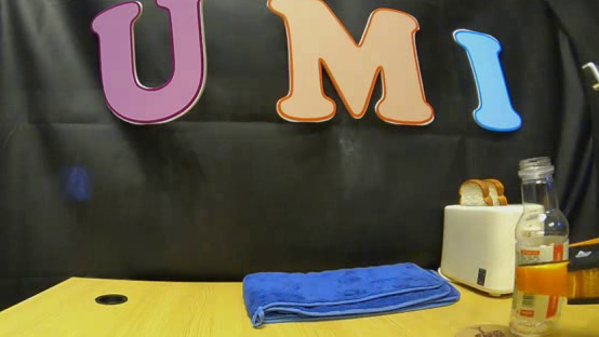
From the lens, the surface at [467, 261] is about 0.561 meters away.
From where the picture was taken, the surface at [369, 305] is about 0.456 meters away.
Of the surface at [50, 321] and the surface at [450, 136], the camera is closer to the surface at [50, 321].
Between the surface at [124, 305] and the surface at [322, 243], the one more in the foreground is the surface at [124, 305].
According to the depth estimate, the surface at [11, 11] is 0.484 meters from the camera.
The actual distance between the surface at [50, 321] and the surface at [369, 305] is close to 0.442 meters.
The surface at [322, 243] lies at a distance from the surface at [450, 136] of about 0.395 meters.
